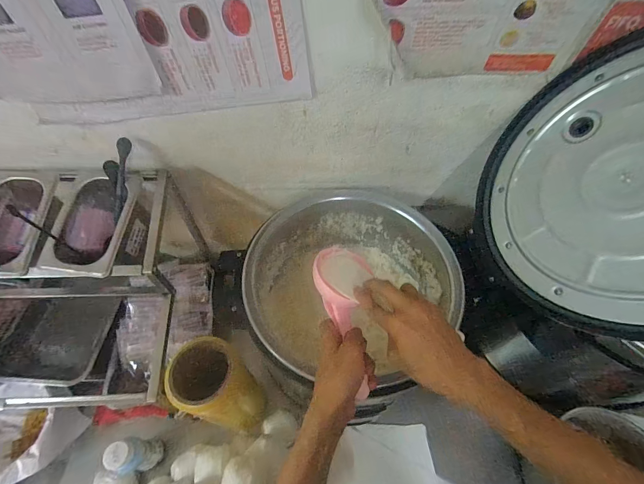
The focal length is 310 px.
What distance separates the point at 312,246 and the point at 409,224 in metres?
0.213

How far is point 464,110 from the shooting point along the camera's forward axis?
0.491m

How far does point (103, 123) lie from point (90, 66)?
103 millimetres

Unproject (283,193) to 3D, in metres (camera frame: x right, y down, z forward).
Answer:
(-0.082, -0.101, 0.649)

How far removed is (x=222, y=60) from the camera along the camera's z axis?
16.46 inches

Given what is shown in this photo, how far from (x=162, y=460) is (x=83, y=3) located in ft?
2.560

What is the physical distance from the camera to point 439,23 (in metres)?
0.385

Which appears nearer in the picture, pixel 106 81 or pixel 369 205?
pixel 106 81

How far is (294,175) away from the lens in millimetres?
607

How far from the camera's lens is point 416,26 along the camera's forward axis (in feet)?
1.258

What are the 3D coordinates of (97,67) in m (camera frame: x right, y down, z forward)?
(-0.297, -0.230, 0.407)

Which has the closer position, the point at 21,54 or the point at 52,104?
the point at 21,54

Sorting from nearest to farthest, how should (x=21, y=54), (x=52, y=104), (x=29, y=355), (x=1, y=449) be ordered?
(x=21, y=54)
(x=52, y=104)
(x=1, y=449)
(x=29, y=355)

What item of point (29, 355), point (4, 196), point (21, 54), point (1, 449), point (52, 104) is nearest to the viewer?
point (21, 54)

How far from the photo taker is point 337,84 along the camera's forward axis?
455mm

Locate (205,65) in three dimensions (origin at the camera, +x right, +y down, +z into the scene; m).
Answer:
(-0.159, -0.242, 0.422)

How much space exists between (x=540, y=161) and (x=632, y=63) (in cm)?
13.9

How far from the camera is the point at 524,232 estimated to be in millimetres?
458

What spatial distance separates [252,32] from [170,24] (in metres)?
0.099

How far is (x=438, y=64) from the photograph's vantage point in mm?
427

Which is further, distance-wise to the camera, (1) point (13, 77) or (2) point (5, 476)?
(2) point (5, 476)

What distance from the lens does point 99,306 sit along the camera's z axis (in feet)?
2.780
